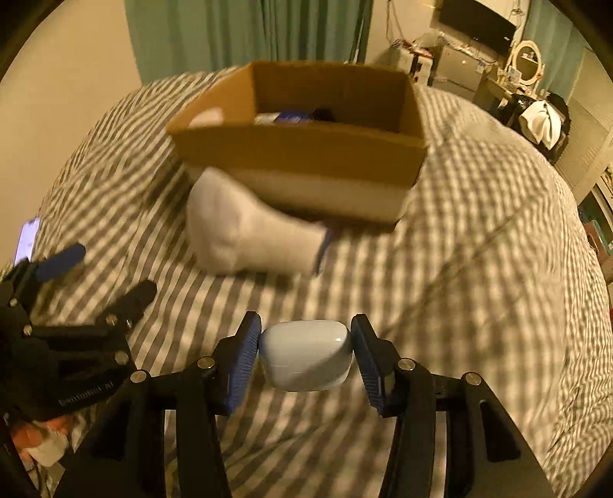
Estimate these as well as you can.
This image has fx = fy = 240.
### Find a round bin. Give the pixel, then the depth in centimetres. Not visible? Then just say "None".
None

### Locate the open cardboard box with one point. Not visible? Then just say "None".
(303, 153)

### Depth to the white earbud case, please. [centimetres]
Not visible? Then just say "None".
10.2 cm

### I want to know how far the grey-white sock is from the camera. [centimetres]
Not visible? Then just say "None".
17.4 cm

